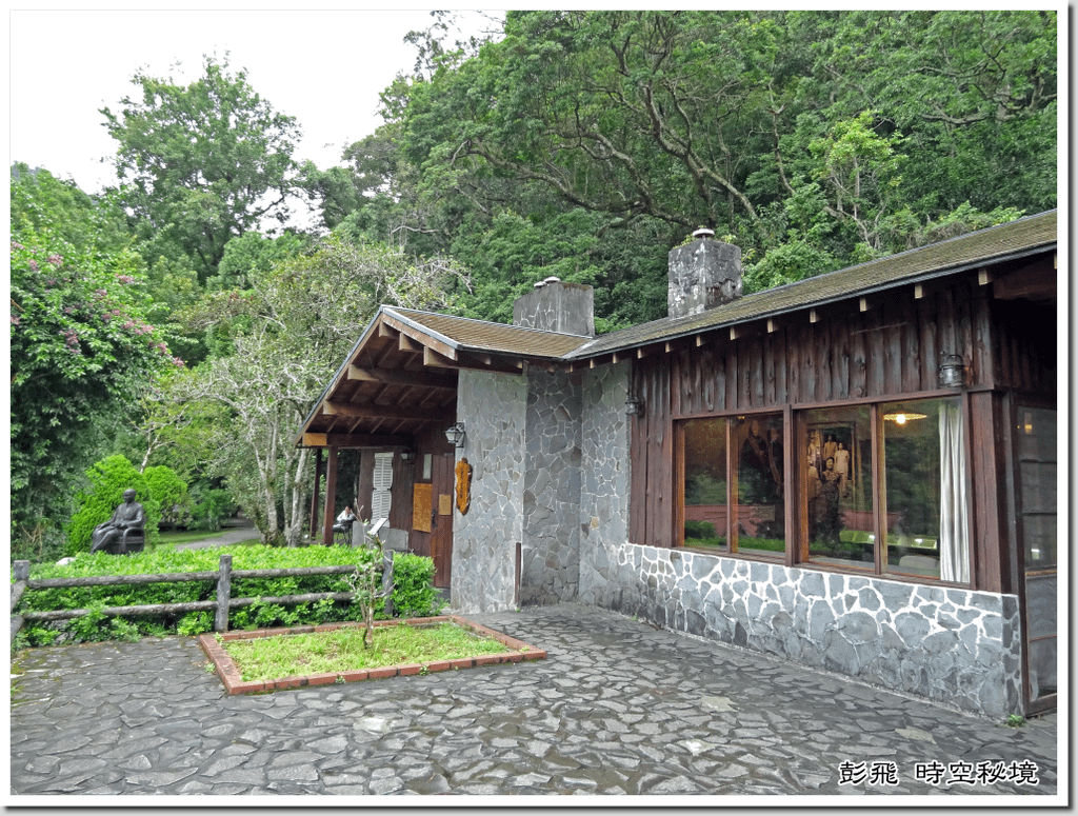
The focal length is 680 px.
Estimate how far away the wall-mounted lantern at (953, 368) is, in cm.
518.8
